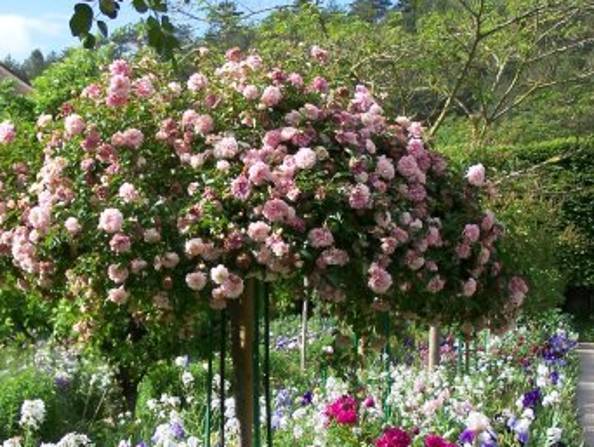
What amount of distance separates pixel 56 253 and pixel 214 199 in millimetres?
610

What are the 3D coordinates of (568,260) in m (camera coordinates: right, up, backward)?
(5.42, -0.74, -23.16)

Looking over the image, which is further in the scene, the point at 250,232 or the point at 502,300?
the point at 502,300

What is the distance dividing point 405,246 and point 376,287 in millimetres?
250

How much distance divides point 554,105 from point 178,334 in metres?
11.3

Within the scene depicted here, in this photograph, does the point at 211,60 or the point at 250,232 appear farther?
the point at 211,60

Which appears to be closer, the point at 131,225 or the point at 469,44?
the point at 131,225

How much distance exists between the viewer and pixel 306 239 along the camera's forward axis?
3.73 m

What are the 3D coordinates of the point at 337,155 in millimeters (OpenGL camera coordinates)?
(140, 234, -4003)

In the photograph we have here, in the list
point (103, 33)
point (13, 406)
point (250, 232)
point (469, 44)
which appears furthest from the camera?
point (469, 44)

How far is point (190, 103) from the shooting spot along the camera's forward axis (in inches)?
162

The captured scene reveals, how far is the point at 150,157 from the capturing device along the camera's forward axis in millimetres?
3955

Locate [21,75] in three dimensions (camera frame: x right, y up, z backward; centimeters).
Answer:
(-951, 510, -3944)

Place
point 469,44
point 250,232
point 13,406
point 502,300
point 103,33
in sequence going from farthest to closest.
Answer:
point 469,44
point 13,406
point 502,300
point 250,232
point 103,33

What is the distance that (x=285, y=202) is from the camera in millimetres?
3716

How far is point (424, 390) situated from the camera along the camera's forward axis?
7.14 m

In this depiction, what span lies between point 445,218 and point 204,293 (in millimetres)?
949

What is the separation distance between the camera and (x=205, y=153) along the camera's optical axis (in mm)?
3875

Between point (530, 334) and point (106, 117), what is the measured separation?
1091cm

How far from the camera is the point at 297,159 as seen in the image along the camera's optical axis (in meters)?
3.74

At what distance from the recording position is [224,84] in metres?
4.18

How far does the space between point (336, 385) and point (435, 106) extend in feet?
19.2

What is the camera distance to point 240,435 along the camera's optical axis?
4.21 m
